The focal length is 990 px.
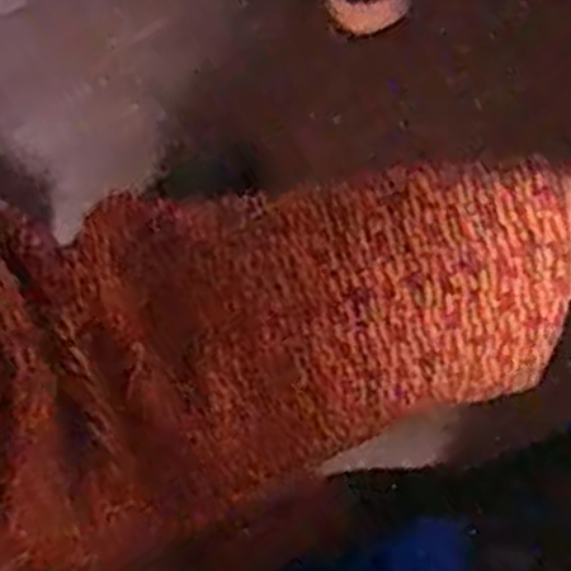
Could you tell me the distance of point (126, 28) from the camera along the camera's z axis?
1.194m

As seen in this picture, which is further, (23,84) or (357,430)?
(23,84)

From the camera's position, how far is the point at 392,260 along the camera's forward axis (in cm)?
32.7

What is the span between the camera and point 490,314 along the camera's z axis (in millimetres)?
330

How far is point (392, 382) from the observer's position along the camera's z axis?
340 millimetres

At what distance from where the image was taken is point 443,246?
1.076 ft

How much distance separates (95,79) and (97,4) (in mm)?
81

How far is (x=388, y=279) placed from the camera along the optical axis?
12.81 inches

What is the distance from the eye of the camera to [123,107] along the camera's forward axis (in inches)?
47.93

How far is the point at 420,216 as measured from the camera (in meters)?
0.332

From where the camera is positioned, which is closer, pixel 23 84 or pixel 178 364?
pixel 178 364

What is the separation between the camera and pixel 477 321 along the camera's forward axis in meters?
0.331

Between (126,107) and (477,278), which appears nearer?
(477,278)

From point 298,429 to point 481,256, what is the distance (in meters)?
0.087

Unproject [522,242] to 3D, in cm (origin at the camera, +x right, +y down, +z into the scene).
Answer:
(7.7, -1.4, 32.2)

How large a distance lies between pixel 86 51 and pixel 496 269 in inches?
37.17

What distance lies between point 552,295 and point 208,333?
11.6 centimetres

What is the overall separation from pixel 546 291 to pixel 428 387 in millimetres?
54

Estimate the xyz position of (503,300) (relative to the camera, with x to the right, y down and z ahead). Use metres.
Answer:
(0.073, 0.005, 0.328)

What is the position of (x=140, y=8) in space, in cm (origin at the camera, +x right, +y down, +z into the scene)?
(-16.1, -31.1, 119.5)

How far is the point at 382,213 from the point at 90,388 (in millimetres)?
109
